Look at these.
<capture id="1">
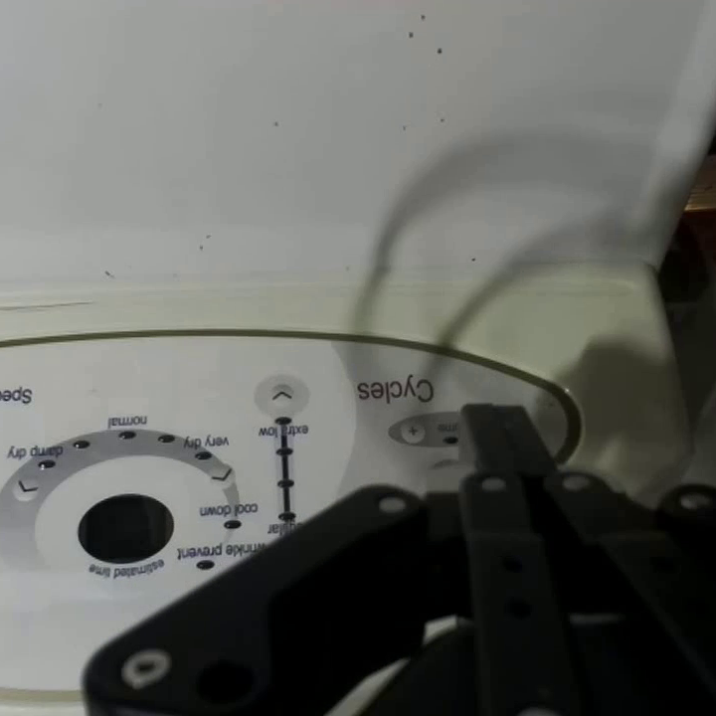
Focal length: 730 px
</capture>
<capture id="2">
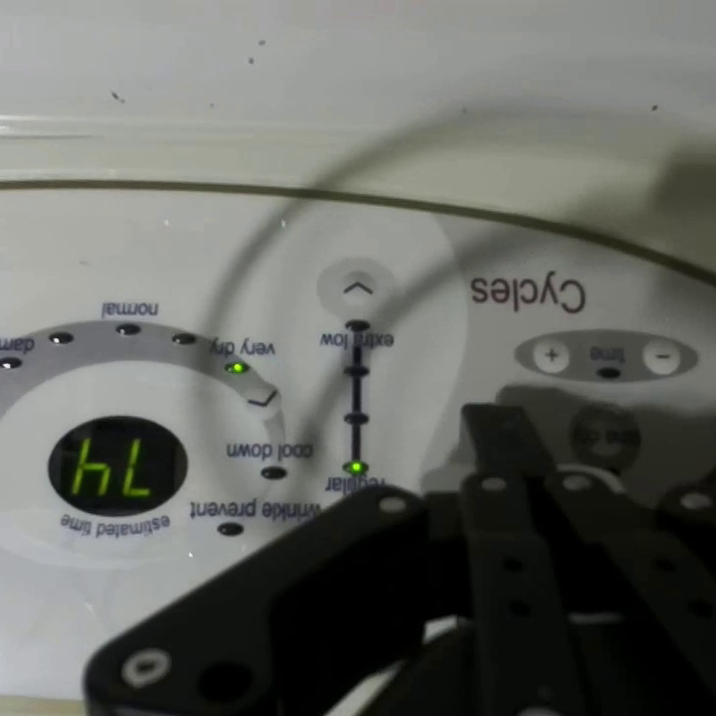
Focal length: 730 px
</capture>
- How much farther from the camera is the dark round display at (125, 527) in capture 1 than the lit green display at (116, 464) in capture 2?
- 8.8 centimetres.
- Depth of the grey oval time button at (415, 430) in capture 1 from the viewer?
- 29.3 centimetres.
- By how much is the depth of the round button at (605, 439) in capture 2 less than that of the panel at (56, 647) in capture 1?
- 7.1 centimetres.
